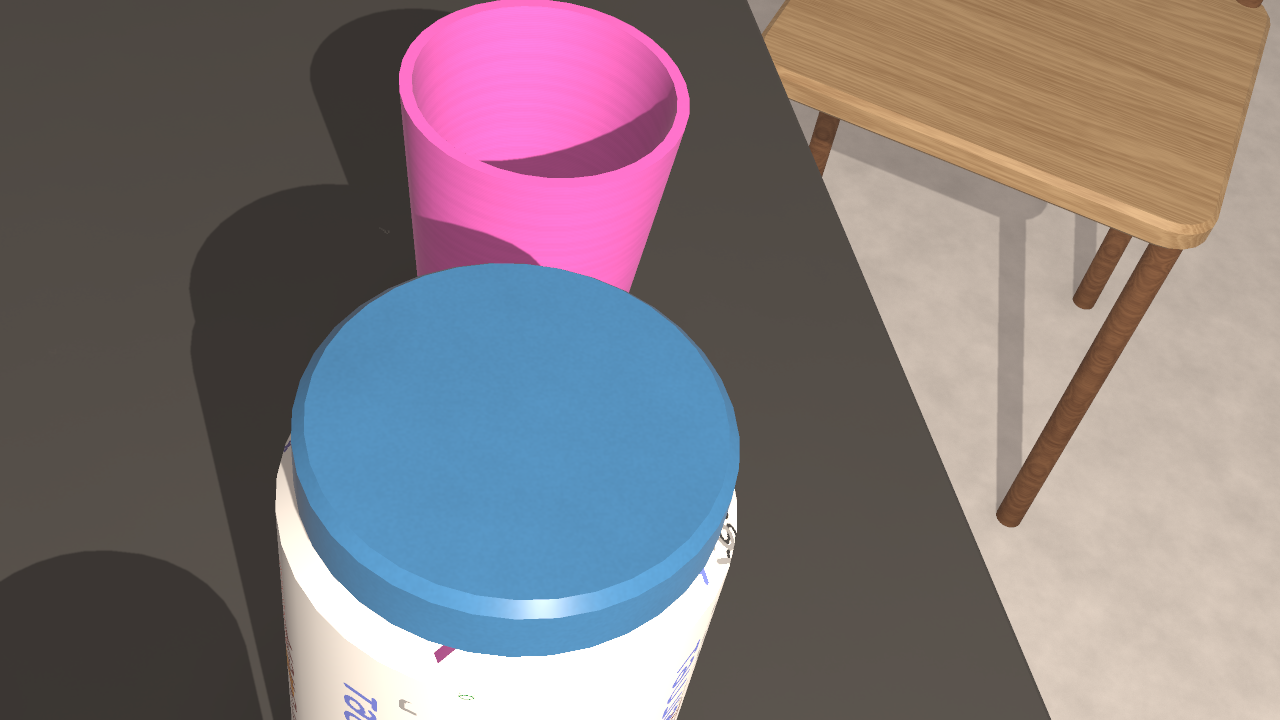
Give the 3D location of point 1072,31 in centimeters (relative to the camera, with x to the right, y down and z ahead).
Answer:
(42.2, -32.0, 143.0)

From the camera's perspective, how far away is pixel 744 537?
1.332ft

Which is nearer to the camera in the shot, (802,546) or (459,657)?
(459,657)

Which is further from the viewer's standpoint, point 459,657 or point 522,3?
point 522,3

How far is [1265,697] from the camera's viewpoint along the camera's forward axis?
150.9 cm

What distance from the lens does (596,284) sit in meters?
0.26

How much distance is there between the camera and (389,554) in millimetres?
214

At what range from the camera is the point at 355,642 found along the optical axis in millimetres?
226

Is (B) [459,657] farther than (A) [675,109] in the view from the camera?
No

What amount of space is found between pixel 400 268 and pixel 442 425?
9.07 inches

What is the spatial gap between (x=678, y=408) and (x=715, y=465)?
0.041 feet

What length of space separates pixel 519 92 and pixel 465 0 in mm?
178

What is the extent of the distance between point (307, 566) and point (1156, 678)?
56.37 inches

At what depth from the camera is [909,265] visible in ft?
6.09

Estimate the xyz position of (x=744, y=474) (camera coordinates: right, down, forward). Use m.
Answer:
(0.030, 0.033, 0.420)

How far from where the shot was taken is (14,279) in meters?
0.43

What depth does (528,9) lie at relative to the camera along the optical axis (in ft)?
1.20
